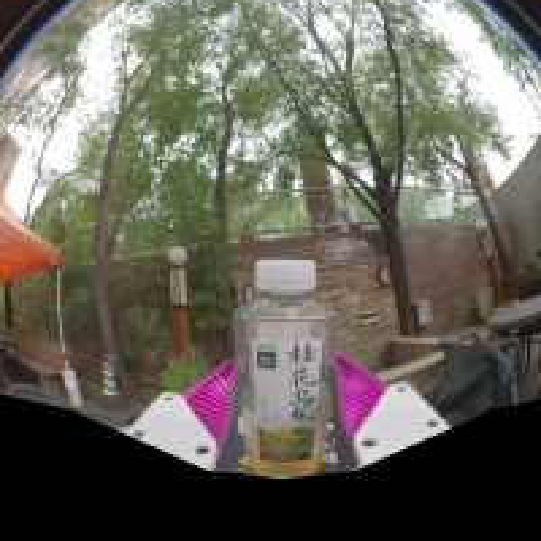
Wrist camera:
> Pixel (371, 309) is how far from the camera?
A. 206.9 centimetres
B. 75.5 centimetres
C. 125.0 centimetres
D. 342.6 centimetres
D
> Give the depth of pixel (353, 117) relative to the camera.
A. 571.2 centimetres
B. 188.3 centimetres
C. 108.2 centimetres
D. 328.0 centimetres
D
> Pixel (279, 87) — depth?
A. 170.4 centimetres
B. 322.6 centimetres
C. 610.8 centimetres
B
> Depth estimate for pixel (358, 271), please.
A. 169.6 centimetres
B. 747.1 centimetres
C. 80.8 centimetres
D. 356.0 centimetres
D
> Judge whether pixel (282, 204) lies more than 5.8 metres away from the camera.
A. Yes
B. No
B
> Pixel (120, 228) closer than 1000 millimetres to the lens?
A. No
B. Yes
A
